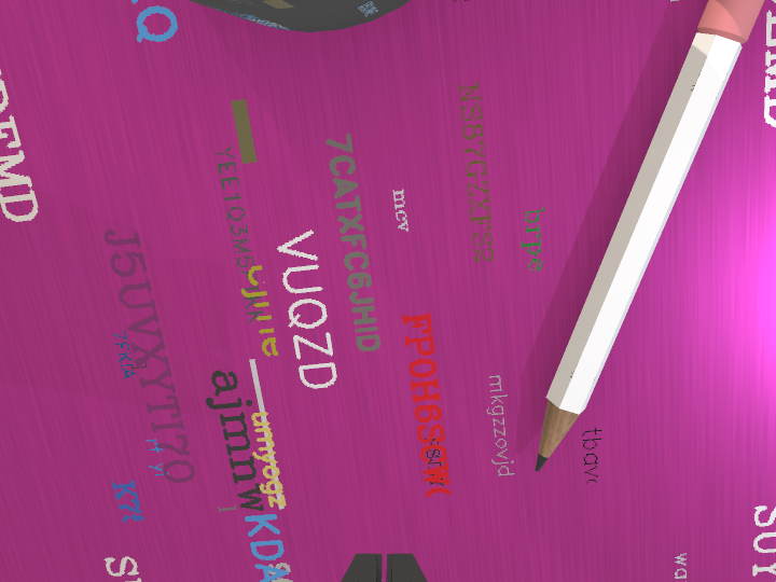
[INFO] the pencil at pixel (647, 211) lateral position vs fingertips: 54 mm to the right
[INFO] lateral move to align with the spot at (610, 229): 50 mm to the right
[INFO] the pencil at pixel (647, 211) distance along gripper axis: 29 mm
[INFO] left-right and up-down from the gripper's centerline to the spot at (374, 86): 2 mm to the left, 89 mm up
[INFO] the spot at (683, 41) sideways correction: 61 mm to the right
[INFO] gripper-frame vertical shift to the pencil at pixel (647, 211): 64 mm up
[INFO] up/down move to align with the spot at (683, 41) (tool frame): 97 mm up
